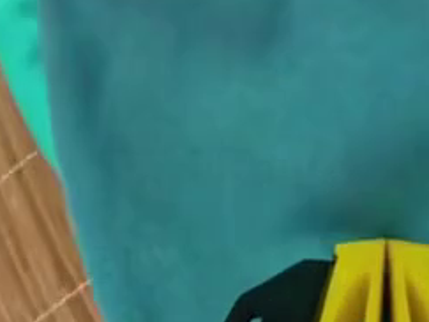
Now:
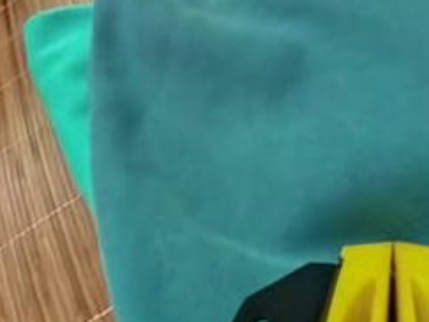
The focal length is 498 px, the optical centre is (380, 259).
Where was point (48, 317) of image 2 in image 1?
[29, 287]
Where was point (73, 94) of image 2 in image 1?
[22, 37]
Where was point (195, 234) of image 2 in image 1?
[183, 221]
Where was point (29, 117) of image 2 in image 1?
out of view
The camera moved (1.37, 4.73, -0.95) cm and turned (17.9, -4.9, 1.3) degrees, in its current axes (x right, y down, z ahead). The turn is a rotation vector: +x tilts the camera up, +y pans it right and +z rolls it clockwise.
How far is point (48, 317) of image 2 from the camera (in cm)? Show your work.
Same point in image 1: (29, 287)
Lens distortion: too large to triangulate
Estimated depth ≈ 19.3 cm
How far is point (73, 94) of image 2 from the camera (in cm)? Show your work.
Same point in image 1: (22, 37)
Lens distortion: too large to triangulate
Estimated depth ≈ 20.8 cm
